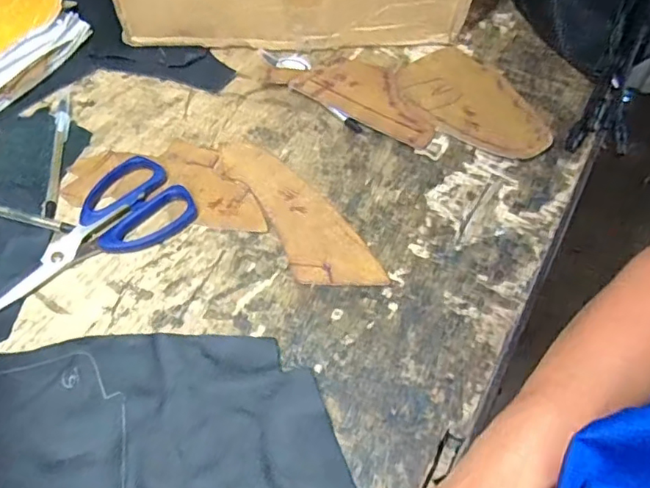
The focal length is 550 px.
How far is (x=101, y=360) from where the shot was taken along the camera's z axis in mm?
369

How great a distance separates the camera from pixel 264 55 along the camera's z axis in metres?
0.547

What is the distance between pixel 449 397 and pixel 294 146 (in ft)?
0.807

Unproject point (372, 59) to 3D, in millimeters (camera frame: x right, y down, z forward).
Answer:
(47, -188, 551)

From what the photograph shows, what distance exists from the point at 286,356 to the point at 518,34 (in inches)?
16.77

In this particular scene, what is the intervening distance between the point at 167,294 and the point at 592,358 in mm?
281

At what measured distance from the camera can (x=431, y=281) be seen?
414 millimetres

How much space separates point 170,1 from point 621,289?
43.6cm

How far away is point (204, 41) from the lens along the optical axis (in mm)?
542

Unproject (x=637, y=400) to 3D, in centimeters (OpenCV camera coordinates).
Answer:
(16.6, 8.3, 30.6)

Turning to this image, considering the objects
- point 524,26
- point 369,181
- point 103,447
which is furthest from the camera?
point 524,26

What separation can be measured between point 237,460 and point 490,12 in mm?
517

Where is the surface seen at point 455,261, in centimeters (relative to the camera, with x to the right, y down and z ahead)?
(9.9, 1.2, 42.5)

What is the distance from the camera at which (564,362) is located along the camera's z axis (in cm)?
32.6

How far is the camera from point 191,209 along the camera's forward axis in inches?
17.20

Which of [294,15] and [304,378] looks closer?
[304,378]

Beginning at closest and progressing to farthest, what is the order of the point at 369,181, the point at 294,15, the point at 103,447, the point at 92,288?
the point at 103,447, the point at 92,288, the point at 369,181, the point at 294,15

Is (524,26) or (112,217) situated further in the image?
(524,26)

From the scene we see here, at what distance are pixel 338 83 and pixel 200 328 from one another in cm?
27.3

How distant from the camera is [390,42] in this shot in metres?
0.559

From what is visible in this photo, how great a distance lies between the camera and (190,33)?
52.9 centimetres

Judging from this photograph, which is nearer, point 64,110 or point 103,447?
point 103,447

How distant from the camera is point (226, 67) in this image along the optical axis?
1.745ft
